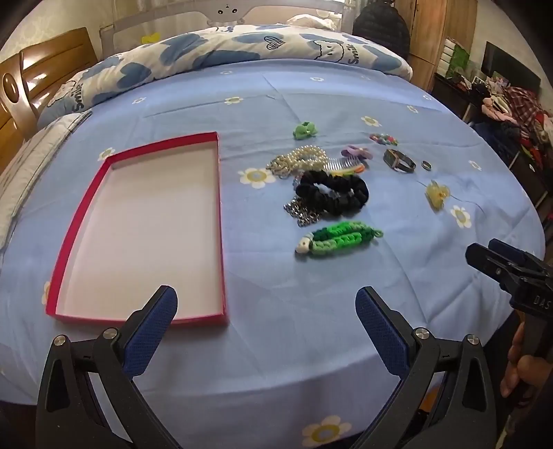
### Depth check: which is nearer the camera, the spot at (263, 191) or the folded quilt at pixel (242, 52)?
The spot at (263, 191).

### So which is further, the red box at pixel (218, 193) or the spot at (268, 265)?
The red box at pixel (218, 193).

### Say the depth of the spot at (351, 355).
~14.2 centimeters.

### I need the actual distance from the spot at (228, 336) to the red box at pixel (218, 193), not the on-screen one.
~16.7 centimeters.

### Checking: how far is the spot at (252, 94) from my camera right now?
~46.9 centimeters.

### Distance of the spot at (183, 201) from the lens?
~25.1 centimeters.

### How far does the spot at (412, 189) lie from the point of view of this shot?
~27.1 centimeters.

